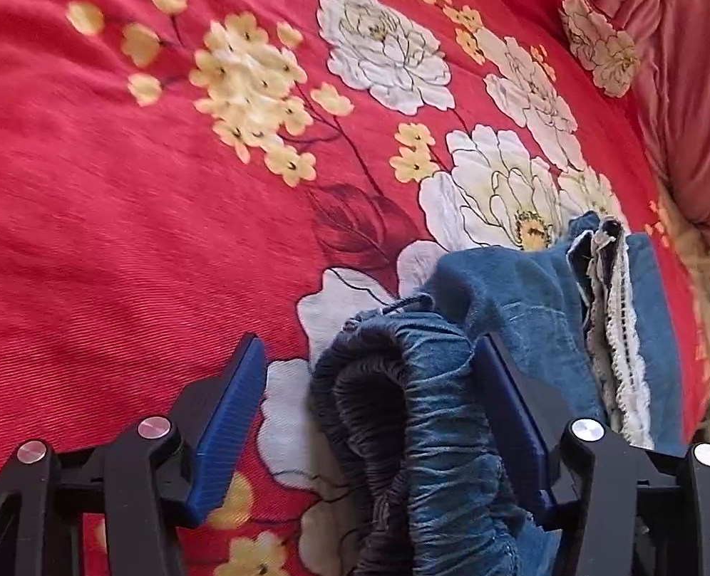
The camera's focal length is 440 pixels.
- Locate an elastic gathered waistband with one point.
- (425, 446)
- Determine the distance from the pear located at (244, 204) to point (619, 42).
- not in this picture
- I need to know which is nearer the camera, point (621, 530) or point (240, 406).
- point (621, 530)
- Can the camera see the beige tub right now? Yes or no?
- no
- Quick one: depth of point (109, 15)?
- about 13.0 cm
